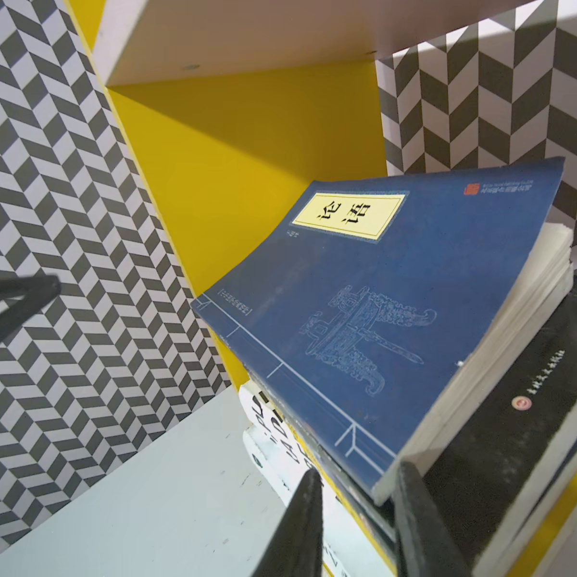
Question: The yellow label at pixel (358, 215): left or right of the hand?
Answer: Right

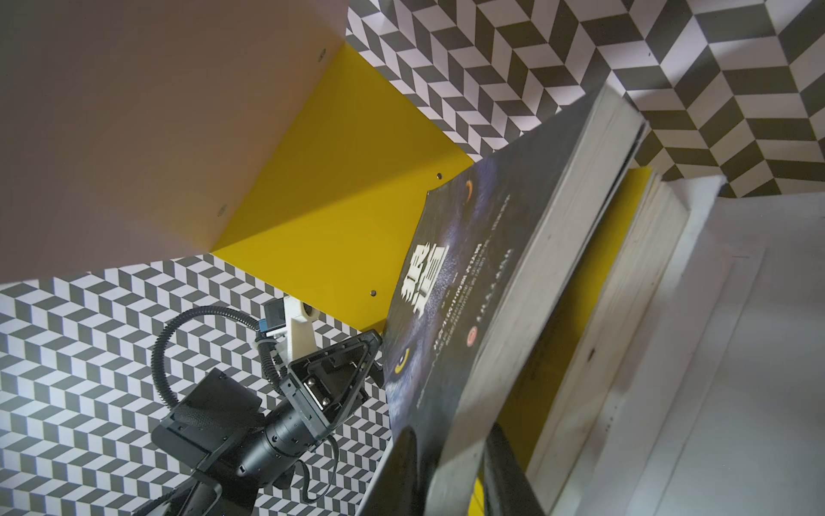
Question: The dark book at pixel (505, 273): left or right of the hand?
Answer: Right

